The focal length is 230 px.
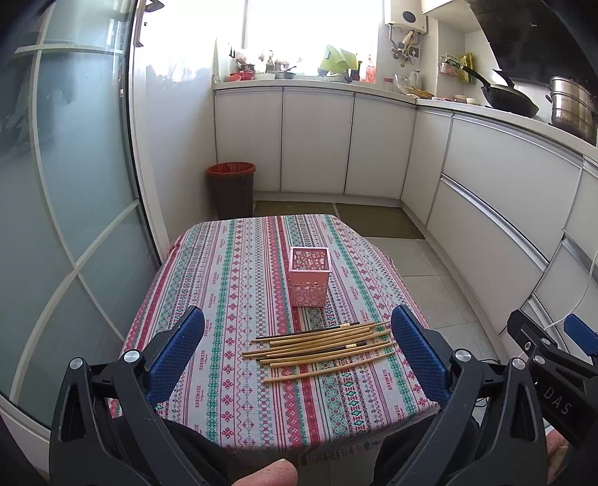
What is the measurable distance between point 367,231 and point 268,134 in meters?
0.786

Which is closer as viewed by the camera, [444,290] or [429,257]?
[444,290]

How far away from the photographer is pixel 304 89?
3.466 ft

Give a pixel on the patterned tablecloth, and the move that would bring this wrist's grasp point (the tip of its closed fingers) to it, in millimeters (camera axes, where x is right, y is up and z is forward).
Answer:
(239, 403), offset (-90, -207, 150)

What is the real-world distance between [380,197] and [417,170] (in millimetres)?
328

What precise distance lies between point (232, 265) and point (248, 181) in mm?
704

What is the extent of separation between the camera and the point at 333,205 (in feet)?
4.825

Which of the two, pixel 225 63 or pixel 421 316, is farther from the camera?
pixel 225 63

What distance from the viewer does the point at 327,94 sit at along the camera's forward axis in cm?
107.4

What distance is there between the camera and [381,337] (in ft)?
1.295

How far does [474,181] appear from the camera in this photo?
2.310 ft

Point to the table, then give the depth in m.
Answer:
(224,283), 0.497 m

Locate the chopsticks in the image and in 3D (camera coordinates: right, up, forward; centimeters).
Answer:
(321, 345), at (3.9, -17.8, 37.7)

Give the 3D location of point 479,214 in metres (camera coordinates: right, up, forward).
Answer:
(0.706, 0.117, 0.695)

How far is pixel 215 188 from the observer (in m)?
1.121

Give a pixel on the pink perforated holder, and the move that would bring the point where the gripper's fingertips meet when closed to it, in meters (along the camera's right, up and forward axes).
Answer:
(310, 276), offset (0.020, -0.023, 0.280)

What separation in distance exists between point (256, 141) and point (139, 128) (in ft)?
3.002

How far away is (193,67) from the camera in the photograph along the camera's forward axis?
27.96 inches

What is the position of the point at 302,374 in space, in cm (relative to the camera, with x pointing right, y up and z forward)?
(0.5, -20.9, 33.0)

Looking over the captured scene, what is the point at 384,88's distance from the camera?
143.9 centimetres

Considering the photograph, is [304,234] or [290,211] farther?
[290,211]
